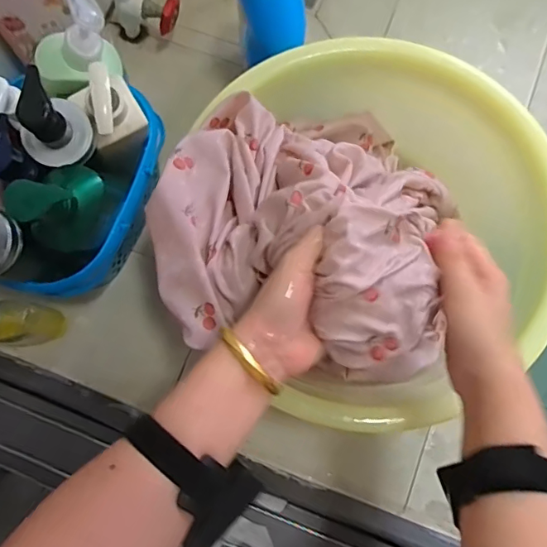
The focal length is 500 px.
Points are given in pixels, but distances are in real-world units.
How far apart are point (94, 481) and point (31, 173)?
0.29 m

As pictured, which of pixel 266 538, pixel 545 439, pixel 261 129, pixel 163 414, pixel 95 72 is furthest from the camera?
pixel 266 538

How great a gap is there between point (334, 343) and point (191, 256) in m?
0.14

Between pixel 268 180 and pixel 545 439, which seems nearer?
pixel 545 439

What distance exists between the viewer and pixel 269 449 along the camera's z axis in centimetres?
59.9

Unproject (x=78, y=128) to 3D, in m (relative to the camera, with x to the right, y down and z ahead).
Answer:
(-0.180, -0.134, 0.462)

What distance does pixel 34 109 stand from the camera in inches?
16.23

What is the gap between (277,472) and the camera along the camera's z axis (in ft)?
1.93

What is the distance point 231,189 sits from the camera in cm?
47.4

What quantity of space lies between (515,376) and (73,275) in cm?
41.4

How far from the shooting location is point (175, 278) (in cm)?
44.3

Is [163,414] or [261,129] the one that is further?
[261,129]

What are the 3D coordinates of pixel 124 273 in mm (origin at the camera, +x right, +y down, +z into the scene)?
(-192, 0, 647)

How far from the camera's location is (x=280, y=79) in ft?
1.69

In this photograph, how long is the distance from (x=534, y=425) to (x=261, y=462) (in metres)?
0.36

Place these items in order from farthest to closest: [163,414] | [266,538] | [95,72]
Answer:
1. [266,538]
2. [95,72]
3. [163,414]

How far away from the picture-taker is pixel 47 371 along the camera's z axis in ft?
2.01

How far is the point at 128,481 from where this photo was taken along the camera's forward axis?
31.2 cm

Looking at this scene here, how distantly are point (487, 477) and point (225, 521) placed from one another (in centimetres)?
18.3

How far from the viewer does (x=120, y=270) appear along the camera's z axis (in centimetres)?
63.9

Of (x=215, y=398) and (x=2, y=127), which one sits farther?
(x=2, y=127)

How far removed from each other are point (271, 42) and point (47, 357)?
45.9 centimetres

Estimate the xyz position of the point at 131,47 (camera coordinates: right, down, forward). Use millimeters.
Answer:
(-200, -319, 708)
